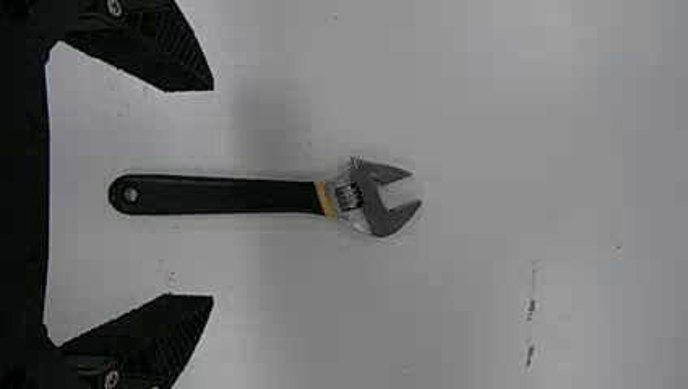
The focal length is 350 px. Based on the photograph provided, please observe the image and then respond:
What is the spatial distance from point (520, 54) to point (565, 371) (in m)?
0.24

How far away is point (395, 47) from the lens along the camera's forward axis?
0.736ft

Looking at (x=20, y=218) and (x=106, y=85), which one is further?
(x=106, y=85)

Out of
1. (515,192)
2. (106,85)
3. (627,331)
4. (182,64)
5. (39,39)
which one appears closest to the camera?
(39,39)

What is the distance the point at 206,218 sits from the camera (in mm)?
228

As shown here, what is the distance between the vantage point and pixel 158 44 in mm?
160

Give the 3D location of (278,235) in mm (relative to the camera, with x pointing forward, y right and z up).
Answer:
(233, -44, -28)

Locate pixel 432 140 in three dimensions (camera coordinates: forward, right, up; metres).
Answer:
(0.234, 0.059, 0.035)

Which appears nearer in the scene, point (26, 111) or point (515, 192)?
point (26, 111)

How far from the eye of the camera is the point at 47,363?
0.11 meters

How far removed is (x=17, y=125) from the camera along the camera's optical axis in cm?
10.8

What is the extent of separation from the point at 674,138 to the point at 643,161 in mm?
27

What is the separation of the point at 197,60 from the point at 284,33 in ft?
0.19

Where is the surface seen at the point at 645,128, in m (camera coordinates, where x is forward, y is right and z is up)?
(0.246, 0.212, 0.045)

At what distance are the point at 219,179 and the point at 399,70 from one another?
0.438 feet

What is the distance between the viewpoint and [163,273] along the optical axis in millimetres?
230

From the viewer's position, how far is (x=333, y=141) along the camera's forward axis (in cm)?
22.9

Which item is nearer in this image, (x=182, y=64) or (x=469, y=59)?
(x=182, y=64)

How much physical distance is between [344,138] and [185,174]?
0.341ft

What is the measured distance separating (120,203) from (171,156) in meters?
0.04

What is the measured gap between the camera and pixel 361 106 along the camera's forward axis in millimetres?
227

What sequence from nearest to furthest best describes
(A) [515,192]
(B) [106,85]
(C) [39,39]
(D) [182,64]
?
(C) [39,39] → (D) [182,64] → (B) [106,85] → (A) [515,192]

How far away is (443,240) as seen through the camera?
0.24 m
